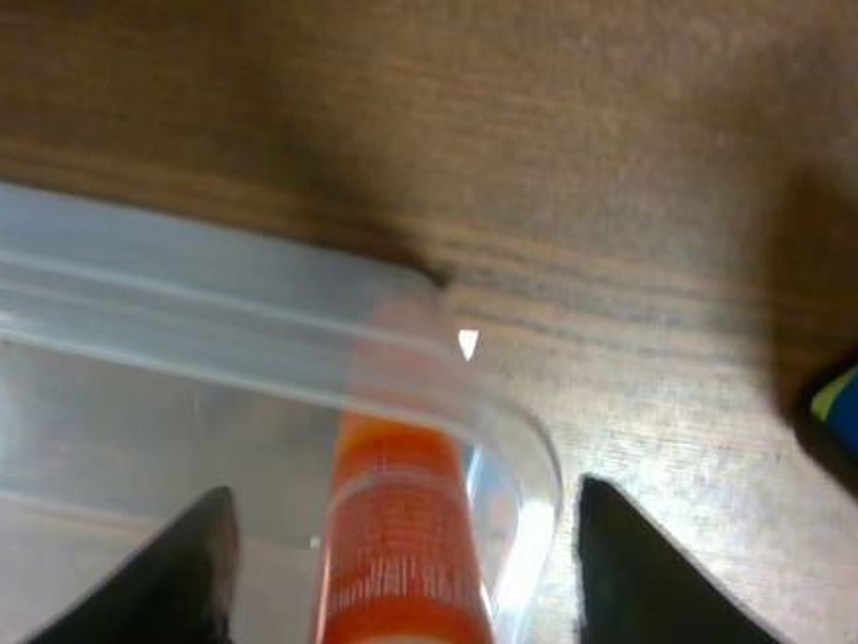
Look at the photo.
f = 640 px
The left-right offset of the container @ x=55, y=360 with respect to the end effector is 0.108 m to the left.
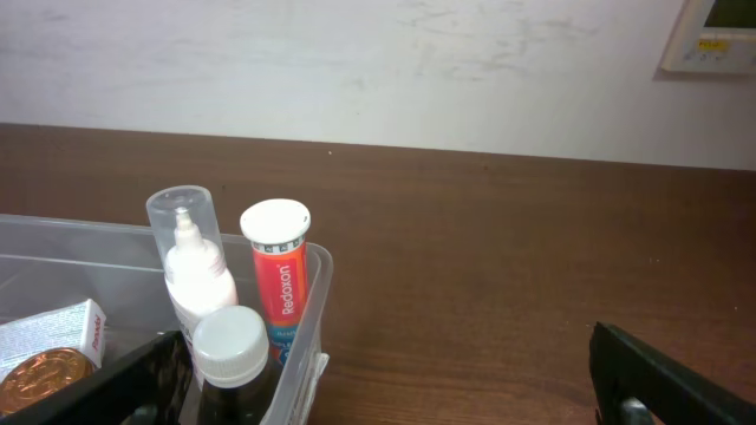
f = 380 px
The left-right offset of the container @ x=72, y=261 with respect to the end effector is 0.212 m to the left.
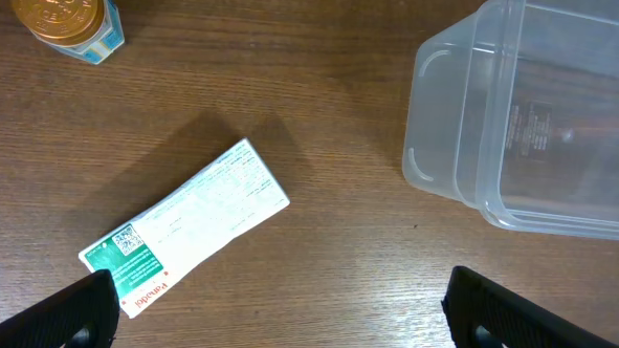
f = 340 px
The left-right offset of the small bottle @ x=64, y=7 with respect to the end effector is 0.107 m to the left.
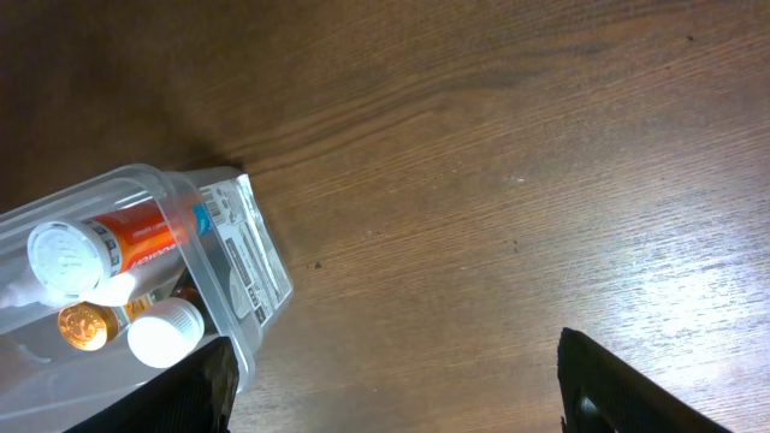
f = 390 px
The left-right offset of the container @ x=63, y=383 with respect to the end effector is 0.304 m to the left.
